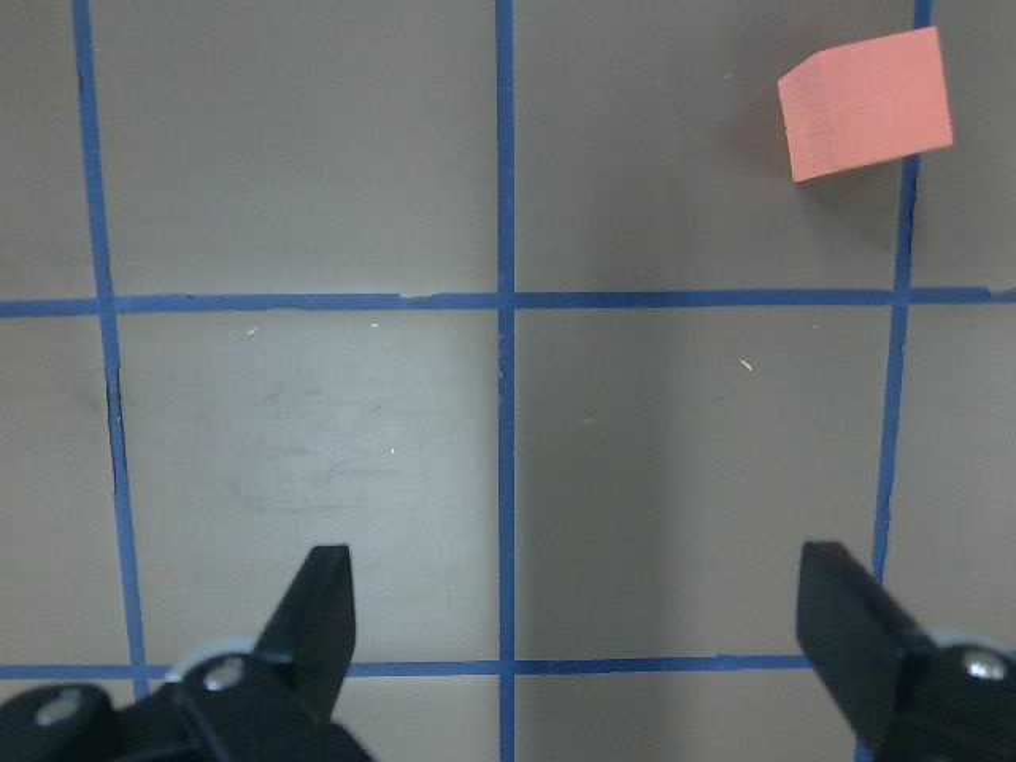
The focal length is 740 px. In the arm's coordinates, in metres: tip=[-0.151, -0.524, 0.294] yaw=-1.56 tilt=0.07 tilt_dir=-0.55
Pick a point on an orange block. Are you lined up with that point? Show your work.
Orange block: at (865, 102)
Going straight down, the gripper lands at: (532, 370)
Gap right in the picture ≈ 0.170 m
Gap up in the picture ≈ 0.142 m
Picture right, in the arm's axes = (cos(yaw), sin(yaw)) = (cos(-1.56), sin(-1.56)) = (0.011, -1.000)
Picture up, in the arm's axes = (-sin(yaw), cos(yaw)) = (1.000, 0.011)
Move = gap right * picture right + gap up * picture up = 0.170 * (0.011, -1.000) + 0.142 * (1.000, 0.011) = (0.144, -0.168) m
Goal = tip + move = (-0.151, -0.524) + (0.144, -0.168) = (-0.007, -0.692) m
Length of the move = sqrt(0.144^2 + (-0.168)^2) = 0.221 m
Lined up (within 0.02 m)? 0.221 >= 0.02, so no
